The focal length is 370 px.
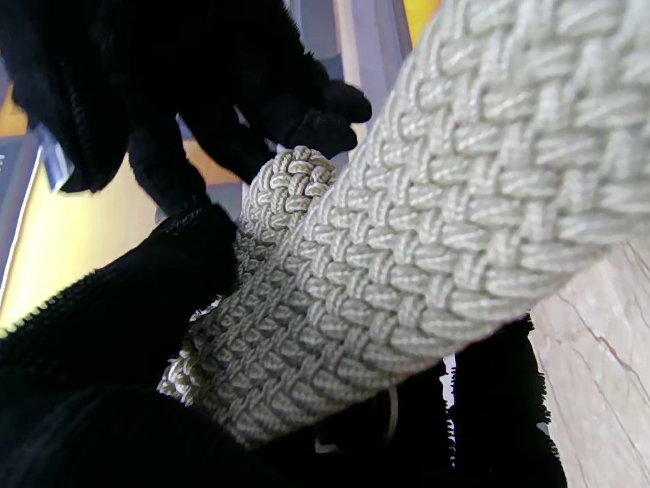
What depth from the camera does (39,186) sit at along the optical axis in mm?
525

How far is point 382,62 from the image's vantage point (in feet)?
1.918

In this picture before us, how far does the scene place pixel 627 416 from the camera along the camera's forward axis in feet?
0.844

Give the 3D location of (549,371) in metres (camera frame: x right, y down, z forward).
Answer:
(0.230, 0.130, 0.375)

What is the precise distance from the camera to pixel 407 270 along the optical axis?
0.063 metres

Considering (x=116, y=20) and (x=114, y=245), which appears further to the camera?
(x=114, y=245)

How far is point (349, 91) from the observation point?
16.8cm

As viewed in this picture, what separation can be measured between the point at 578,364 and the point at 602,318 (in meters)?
0.064

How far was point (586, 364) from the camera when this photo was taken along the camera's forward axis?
304 mm

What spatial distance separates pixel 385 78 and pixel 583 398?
1.569 ft

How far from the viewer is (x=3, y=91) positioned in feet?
2.009

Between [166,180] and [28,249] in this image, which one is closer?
[166,180]

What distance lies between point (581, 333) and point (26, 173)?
71.1 centimetres

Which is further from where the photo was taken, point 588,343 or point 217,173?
point 217,173

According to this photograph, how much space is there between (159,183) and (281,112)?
58 mm

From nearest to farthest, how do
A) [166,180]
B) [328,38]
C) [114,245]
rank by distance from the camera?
1. [166,180]
2. [114,245]
3. [328,38]

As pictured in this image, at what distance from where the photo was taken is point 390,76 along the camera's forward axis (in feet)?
1.875

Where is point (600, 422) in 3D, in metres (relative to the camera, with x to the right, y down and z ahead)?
(0.222, 0.144, 0.292)

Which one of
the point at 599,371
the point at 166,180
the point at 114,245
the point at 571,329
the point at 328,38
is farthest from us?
the point at 328,38

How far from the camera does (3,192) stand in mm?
523

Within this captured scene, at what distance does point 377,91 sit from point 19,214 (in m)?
0.538

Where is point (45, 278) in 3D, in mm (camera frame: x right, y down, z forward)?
(-357, 44, 466)

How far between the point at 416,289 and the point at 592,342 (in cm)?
31.4
